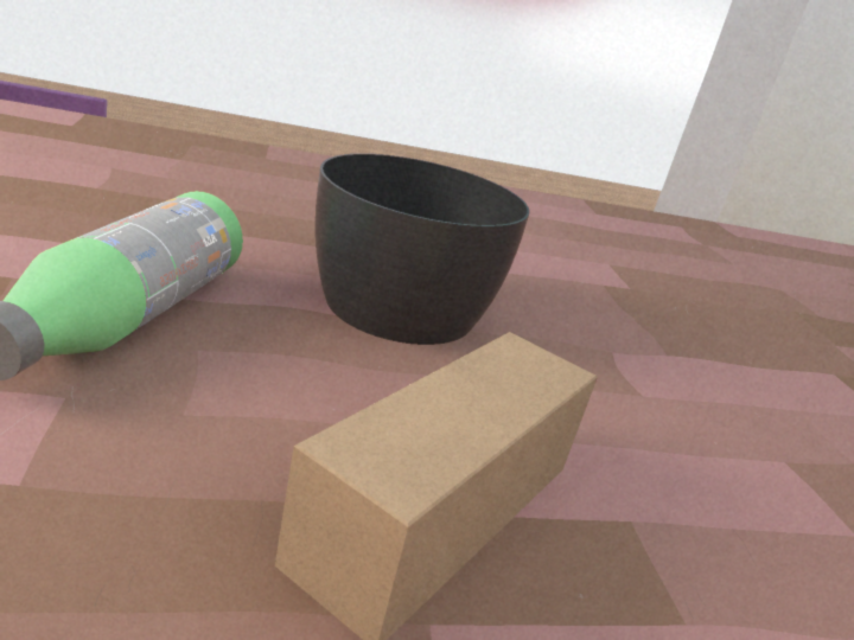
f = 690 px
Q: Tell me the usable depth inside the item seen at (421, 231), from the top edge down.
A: 8.0 centimetres
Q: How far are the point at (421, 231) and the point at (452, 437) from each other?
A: 15.2 centimetres
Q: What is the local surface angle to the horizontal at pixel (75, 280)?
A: 35 degrees
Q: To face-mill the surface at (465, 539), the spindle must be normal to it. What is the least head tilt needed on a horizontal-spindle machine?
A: 0 degrees
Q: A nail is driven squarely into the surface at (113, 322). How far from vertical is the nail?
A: 87 degrees
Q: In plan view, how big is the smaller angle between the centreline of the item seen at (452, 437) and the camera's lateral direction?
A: 54 degrees
